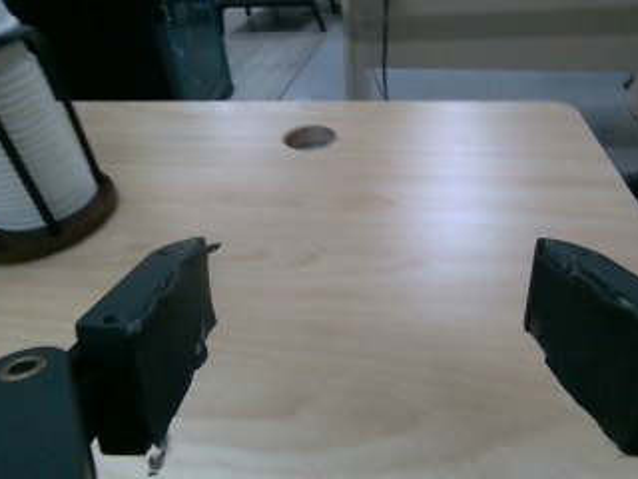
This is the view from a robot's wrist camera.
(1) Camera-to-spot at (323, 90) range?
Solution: ~225.0 centimetres
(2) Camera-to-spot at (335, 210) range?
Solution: ~31.5 centimetres
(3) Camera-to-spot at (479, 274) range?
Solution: ~25.4 centimetres
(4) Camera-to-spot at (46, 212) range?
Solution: ~29.0 centimetres
